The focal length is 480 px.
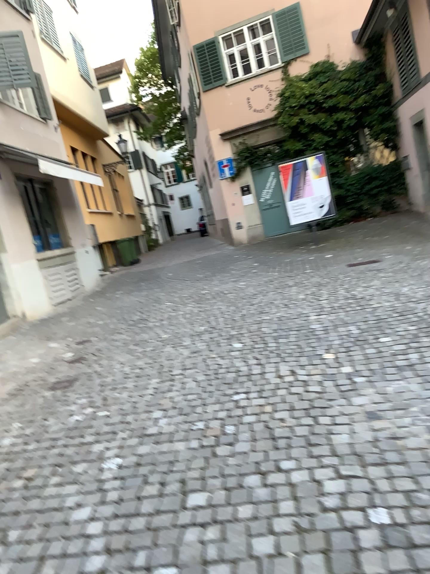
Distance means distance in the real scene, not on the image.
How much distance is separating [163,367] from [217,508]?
7.15 ft

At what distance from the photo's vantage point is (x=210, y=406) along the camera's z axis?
328cm

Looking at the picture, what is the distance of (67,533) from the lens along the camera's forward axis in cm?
219

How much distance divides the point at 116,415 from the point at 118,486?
933mm

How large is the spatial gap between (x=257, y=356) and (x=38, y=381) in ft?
6.76

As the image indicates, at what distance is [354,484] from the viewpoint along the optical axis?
216 centimetres

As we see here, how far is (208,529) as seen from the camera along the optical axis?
2043 mm

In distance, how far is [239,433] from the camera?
9.27 feet

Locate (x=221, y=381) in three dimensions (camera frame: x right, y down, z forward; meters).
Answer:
(0.06, 0.78, 3.70)

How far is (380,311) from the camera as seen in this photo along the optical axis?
470cm

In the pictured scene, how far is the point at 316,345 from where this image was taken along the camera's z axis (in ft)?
13.5

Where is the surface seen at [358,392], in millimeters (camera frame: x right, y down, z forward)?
(939, 725, 3092)

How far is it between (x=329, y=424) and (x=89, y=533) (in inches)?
54.9

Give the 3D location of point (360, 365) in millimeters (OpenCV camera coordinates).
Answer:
(1084, 626, 3518)

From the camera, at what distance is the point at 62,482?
2664 millimetres

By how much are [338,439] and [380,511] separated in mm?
602

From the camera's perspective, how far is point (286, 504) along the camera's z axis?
210cm
